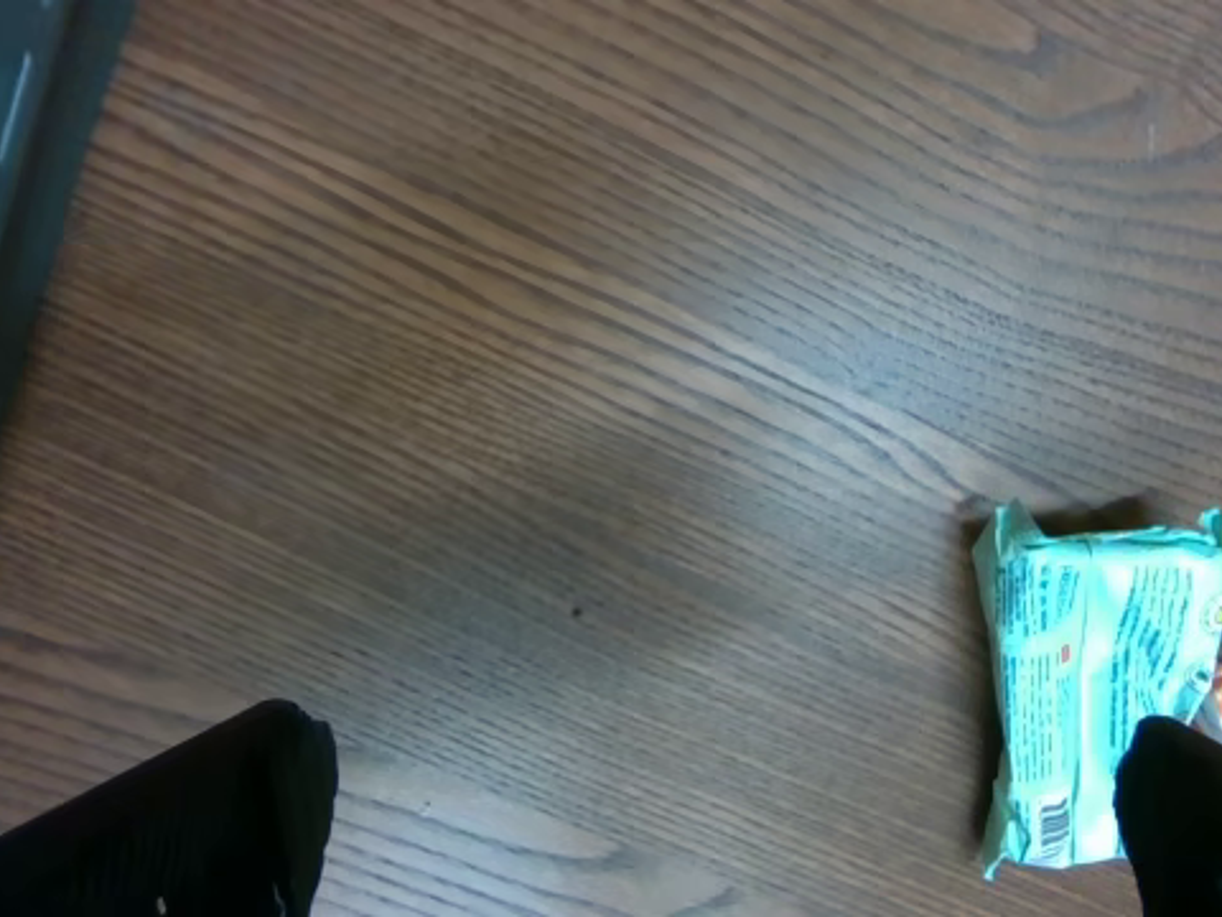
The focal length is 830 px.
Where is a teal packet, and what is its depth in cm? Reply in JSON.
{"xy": [1108, 602], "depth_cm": 23.9}
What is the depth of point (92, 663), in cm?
24.5
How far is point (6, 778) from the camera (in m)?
0.247
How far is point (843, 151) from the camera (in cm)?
24.6
